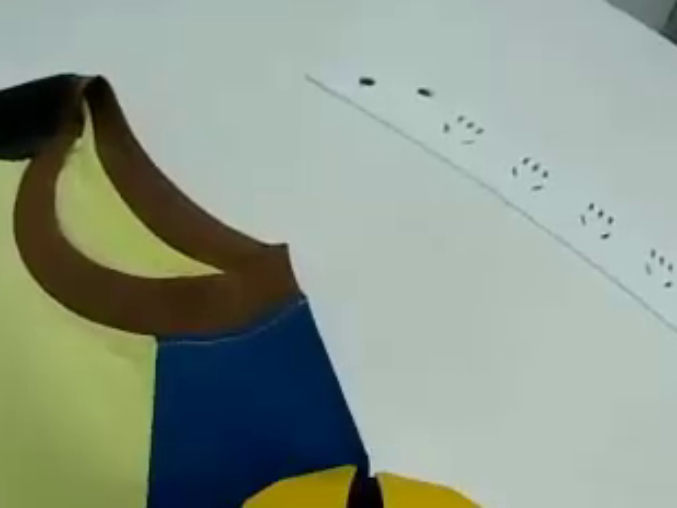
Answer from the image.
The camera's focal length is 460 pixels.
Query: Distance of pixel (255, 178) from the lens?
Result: 183 millimetres.
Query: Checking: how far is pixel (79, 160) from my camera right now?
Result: 169 millimetres.
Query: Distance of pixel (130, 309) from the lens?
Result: 134 millimetres.
